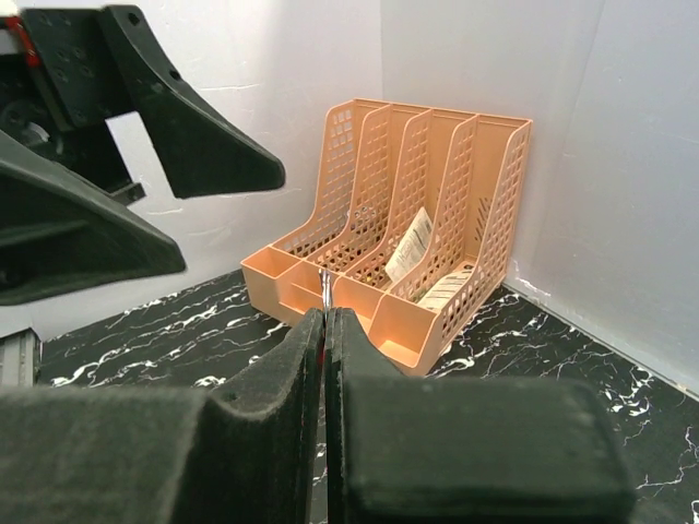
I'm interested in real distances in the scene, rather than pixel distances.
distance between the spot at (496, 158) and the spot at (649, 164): 21 centimeters.
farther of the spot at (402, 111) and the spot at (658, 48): The spot at (402, 111).
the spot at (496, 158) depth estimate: 67 centimeters.
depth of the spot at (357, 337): 11 centimeters.
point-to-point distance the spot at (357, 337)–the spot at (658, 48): 57 centimeters.
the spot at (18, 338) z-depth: 71 centimeters.
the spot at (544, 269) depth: 69 centimeters.
